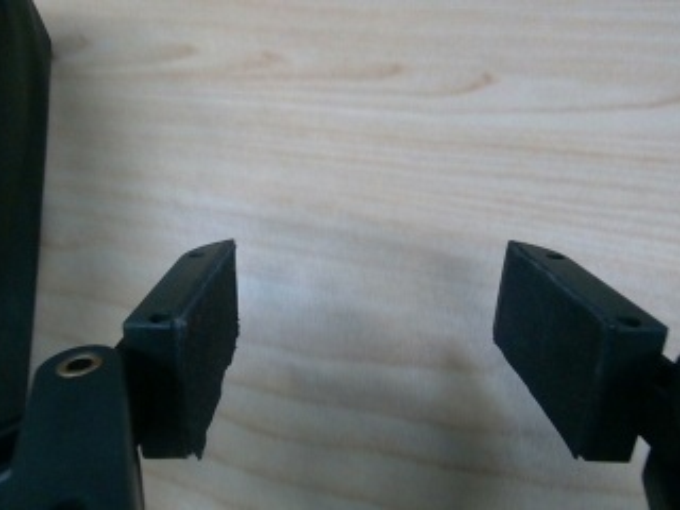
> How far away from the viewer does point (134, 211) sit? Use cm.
I'd say 14.7 centimeters.
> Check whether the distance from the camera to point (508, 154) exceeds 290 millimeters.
Nope
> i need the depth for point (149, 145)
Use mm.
Close to 161 millimeters.
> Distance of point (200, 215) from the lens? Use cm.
Roughly 14.5 centimeters from the viewpoint.
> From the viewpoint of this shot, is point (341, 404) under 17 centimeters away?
Yep
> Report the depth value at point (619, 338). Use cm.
Estimated at 6.8 centimeters.
